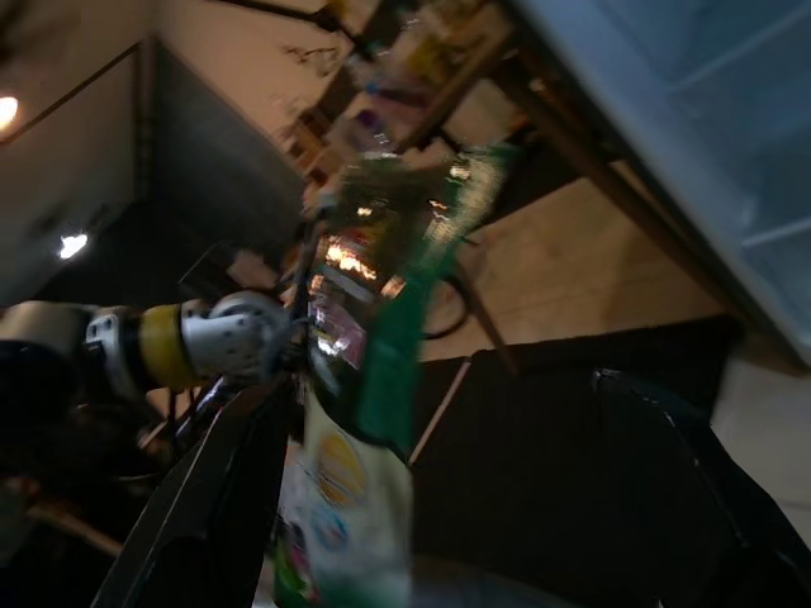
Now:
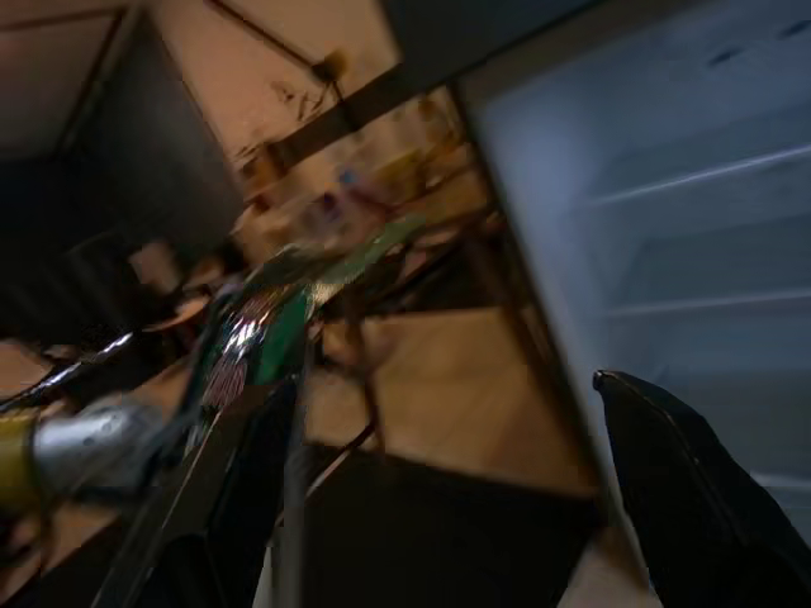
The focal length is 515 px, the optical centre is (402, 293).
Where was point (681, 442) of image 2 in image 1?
on the gripper
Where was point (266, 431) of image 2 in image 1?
on the gripper
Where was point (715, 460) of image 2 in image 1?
on the gripper
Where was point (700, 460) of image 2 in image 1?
on the gripper
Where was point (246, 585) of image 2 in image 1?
on the gripper
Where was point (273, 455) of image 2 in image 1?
on the gripper
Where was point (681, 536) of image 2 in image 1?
on the gripper
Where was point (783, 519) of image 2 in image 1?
on the gripper
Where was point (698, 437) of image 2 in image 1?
on the gripper
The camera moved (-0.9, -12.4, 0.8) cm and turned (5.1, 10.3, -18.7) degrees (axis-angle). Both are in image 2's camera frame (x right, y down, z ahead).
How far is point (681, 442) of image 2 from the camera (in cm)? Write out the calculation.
Same point in image 1: it moves with the camera, so can't triangulate
Estimated depth ~ 7.9 cm
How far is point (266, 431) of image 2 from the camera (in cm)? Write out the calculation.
Same point in image 1: it moves with the camera, so can't triangulate
Estimated depth ~ 9.0 cm
